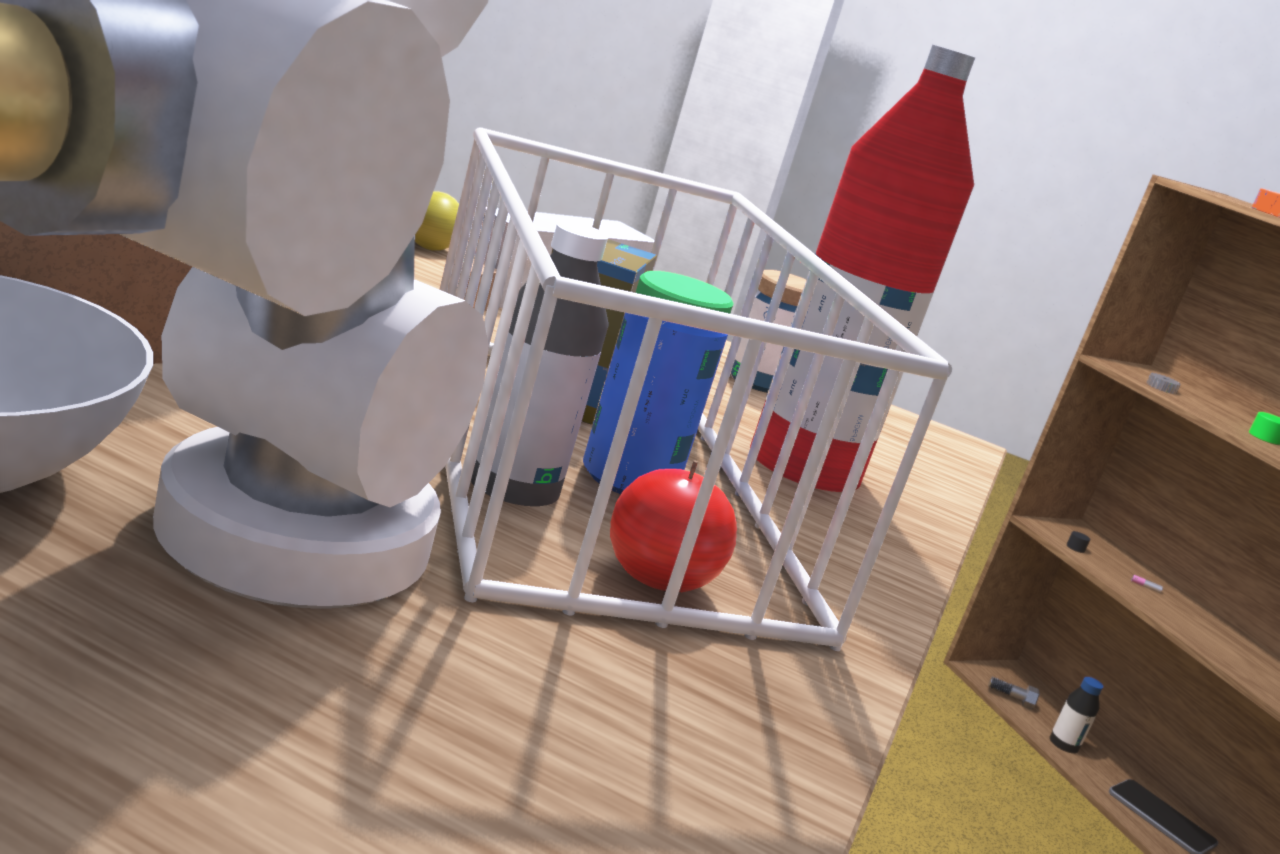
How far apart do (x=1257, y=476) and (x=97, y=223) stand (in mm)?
1781

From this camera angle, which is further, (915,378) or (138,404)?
(915,378)

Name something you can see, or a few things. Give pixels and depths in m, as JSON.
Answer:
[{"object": "bottle", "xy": [881, 256], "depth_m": 0.815}]

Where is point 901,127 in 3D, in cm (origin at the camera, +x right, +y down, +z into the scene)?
(17.4, -19.9, 80.5)

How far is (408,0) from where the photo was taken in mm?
423

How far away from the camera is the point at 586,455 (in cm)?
77.7

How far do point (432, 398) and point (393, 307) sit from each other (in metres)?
0.051

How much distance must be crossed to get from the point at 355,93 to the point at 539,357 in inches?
7.89

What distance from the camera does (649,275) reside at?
745 millimetres

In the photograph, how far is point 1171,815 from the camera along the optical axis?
5.832ft

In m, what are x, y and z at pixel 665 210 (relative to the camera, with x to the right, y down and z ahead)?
(0.019, -0.165, 0.921)

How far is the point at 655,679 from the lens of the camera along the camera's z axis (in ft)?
1.889

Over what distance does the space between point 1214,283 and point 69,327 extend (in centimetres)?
170.9

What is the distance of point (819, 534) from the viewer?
79.7 cm

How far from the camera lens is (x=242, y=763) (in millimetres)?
443

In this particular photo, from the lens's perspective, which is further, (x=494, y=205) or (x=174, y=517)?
(x=494, y=205)

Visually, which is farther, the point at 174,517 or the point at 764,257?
the point at 764,257

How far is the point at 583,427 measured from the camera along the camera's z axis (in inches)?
33.71
